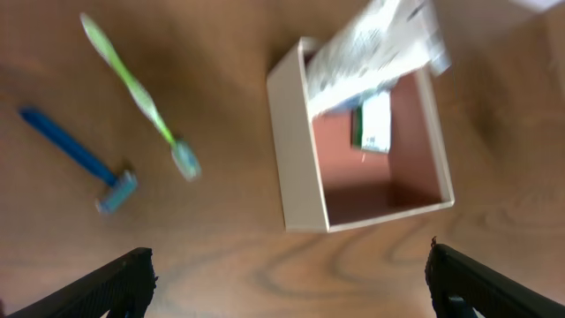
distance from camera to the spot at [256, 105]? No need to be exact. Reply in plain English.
Its depth is about 36 cm.
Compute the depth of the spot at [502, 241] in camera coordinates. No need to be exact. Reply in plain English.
53 cm, roughly.
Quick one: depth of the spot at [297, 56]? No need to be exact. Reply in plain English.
Somewhere near 29 cm.
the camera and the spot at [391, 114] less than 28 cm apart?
nope
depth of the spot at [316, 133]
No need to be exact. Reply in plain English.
It's about 39 cm away.
